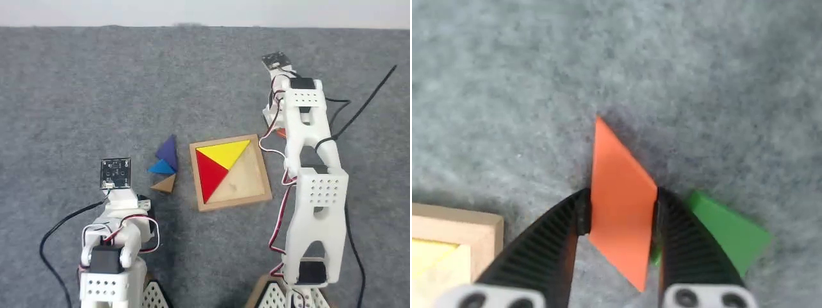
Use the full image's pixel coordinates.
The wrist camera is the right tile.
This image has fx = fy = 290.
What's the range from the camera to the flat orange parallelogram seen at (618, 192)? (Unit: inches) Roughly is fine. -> The camera is 4in from the flat orange parallelogram seen at (618, 192).
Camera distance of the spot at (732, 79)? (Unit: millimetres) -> Roughly 106mm from the viewpoint.
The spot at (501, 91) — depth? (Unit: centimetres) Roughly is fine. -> I'd say 11cm.
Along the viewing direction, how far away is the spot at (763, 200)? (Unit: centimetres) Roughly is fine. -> I'd say 12cm.
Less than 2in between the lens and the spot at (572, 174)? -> no
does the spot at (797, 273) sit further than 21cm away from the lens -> no
